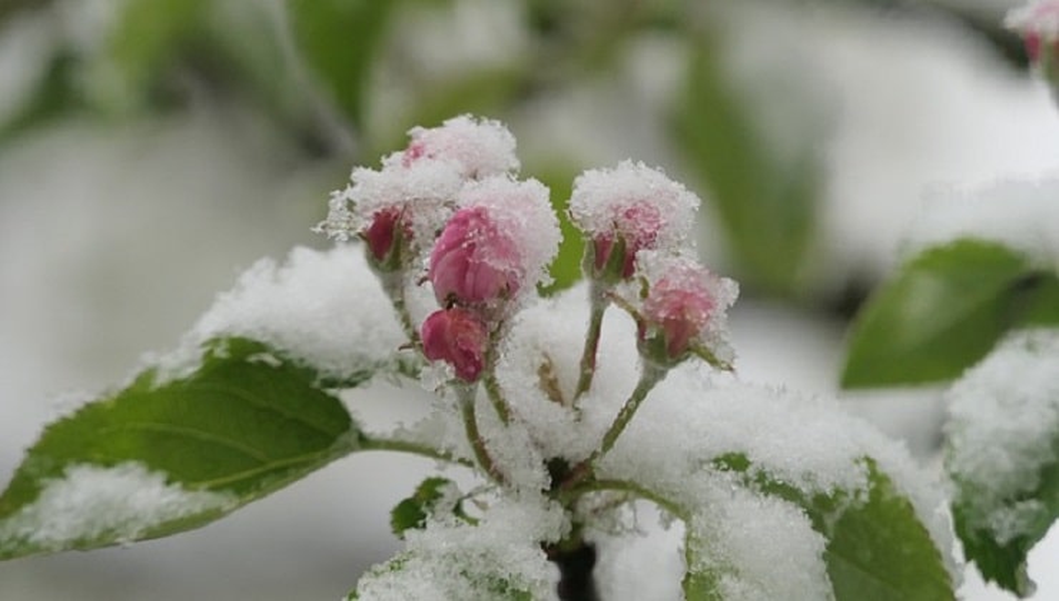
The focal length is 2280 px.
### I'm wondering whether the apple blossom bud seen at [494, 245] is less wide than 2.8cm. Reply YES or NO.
YES

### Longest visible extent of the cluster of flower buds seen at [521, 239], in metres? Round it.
approximately 0.04m

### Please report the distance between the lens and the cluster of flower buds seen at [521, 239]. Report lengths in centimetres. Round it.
approximately 23cm

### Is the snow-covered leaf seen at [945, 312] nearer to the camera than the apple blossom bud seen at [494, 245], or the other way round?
the apple blossom bud

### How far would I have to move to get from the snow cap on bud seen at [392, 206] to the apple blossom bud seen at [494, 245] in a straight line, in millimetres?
approximately 15mm

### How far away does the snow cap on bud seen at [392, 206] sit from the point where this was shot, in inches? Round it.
approximately 9in

